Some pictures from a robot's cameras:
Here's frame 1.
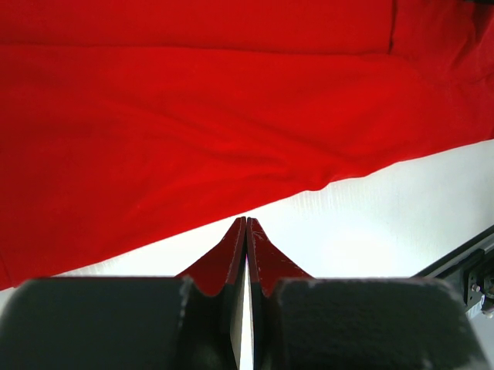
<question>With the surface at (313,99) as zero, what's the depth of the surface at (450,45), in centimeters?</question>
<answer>6.8 cm</answer>
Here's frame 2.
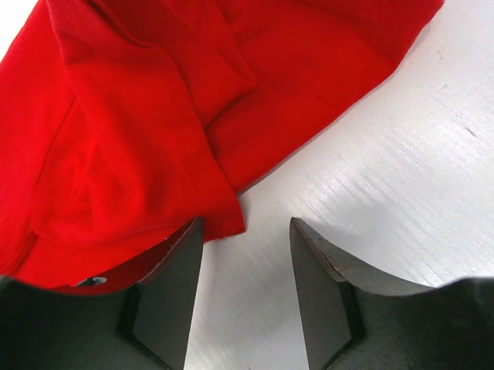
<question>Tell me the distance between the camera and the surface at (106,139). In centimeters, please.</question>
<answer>15.2 cm</answer>
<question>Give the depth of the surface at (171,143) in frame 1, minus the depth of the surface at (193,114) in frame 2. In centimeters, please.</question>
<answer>7.0 cm</answer>
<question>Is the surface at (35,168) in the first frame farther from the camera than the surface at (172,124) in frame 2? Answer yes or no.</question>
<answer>yes</answer>
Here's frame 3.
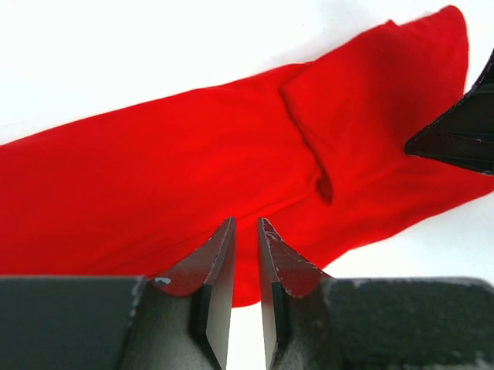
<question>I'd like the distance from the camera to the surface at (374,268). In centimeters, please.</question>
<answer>27.8 cm</answer>
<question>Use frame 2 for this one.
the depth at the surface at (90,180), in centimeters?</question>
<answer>17.4 cm</answer>
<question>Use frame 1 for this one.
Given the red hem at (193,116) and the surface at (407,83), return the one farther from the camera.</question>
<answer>the surface at (407,83)</answer>
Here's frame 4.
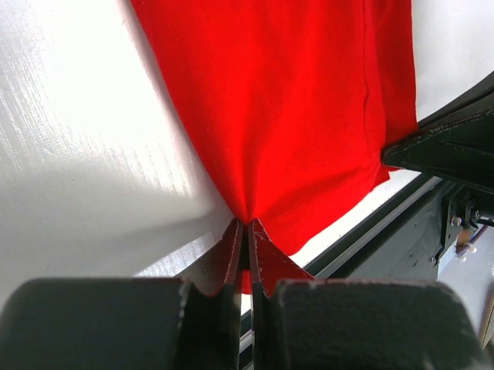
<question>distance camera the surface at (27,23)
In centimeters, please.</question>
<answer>8.7 cm</answer>
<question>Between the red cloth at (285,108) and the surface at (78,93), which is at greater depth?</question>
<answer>the red cloth at (285,108)</answer>
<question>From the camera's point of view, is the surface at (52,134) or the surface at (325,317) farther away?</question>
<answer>the surface at (52,134)</answer>
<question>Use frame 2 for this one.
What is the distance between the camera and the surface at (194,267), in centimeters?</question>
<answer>12.3 cm</answer>
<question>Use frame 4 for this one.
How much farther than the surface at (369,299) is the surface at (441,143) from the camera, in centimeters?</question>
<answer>16.1 cm</answer>
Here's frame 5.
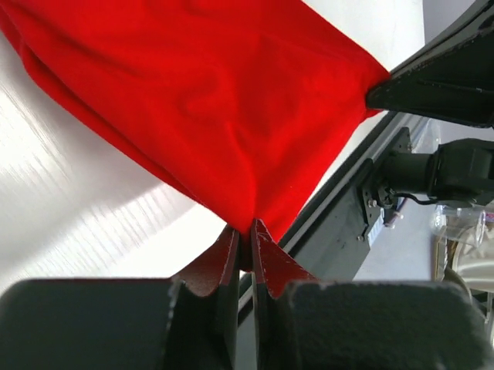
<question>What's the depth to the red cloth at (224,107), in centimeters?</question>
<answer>18.7 cm</answer>
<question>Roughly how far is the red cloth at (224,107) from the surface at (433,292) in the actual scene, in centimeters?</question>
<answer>17.2 cm</answer>
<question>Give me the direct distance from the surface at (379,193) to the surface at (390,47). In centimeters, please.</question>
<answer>22.4 cm</answer>
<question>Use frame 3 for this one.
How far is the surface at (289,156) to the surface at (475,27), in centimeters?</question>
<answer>32.3 cm</answer>
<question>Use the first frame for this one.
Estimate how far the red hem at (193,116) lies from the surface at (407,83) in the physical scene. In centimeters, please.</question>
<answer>24.8 cm</answer>
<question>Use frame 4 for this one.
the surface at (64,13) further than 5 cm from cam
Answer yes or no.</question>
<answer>yes</answer>
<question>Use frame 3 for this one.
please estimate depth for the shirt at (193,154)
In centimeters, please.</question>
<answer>24.5 cm</answer>
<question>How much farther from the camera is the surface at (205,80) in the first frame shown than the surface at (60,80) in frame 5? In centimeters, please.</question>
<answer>8.9 cm</answer>
